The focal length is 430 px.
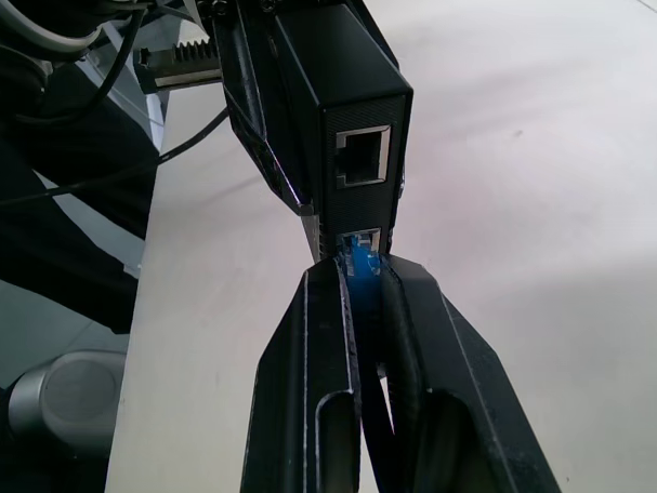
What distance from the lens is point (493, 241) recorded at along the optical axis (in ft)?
0.733

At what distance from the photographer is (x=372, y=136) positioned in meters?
0.083

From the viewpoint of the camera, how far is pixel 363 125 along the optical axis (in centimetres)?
8.1

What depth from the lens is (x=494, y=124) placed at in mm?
275

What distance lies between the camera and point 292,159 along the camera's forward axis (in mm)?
92

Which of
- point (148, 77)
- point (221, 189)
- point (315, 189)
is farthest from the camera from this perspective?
point (221, 189)

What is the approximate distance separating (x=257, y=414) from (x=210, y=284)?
0.198 metres

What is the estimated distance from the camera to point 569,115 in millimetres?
261

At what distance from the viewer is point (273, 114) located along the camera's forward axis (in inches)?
3.68

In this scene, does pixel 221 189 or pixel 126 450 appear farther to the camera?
pixel 221 189

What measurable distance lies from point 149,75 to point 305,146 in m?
0.070

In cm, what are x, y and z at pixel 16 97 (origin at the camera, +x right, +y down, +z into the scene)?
(-17.2, -8.2, 23.1)

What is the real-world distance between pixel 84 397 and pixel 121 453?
0.621 ft

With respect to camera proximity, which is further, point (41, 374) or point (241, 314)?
point (41, 374)

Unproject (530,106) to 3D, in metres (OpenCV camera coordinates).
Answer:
(0.130, -0.090, 0.275)

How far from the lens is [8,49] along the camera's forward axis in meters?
0.215

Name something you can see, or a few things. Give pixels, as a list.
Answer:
- blue Ethernet cable (358, 258)

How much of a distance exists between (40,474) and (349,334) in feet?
1.225
